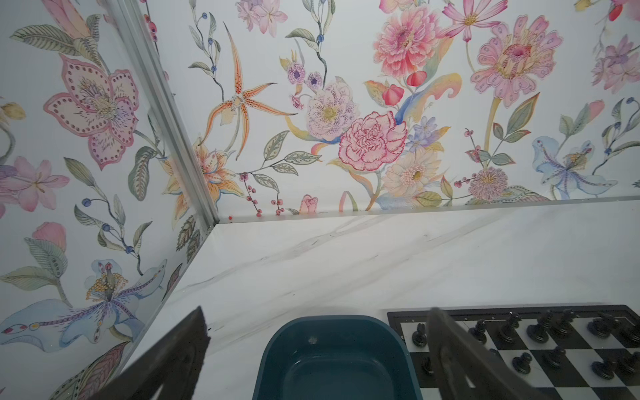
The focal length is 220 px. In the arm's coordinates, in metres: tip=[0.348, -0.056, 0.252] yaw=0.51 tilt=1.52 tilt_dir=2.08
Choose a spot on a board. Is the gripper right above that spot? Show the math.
Board: at (572, 382)
Going straight down, the gripper lands: below the image
Error right in the image ≈ 0.260 m
Error up in the image ≈ 0.056 m
Image right, in the arm's axes = (cos(yaw), sin(yaw)) = (cos(0.51), sin(0.51)) = (0.873, 0.488)
Image up, in the arm's axes = (-sin(yaw), cos(yaw)) = (-0.488, 0.873)
Move = error right × image right + error up × image up = 0.260 × (0.873, 0.488) + 0.056 × (-0.488, 0.873) = (0.200, 0.176) m
Goal = tip + move = (0.348, -0.056) + (0.200, 0.176) = (0.548, 0.120) m
Distance to move = √(0.200² + 0.176²) = 0.266 m
Lined up (within 0.02 m)? 0.266 ≥ 0.02, so no
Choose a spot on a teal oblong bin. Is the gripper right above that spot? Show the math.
Teal oblong bin: at (330, 357)
Going straight down, the gripper lands: below the image
Error right in the image ≈ -0.001 m
Error up in the image ≈ 0.104 m
Image right, in the arm's axes = (cos(yaw), sin(yaw)) = (cos(0.51), sin(0.51)) = (0.873, 0.488)
Image up, in the arm's axes = (-sin(yaw), cos(yaw)) = (-0.488, 0.873)
Move = error right × image right + error up × image up = -0.001 × (0.873, 0.488) + 0.104 × (-0.488, 0.873) = (-0.052, 0.090) m
Goal = tip + move = (0.348, -0.056) + (-0.052, 0.090) = (0.296, 0.034) m
Distance to move = √((-0.052)² + 0.090²) = 0.104 m
Lined up (within 0.02 m)? 0.104 ≥ 0.02, so no
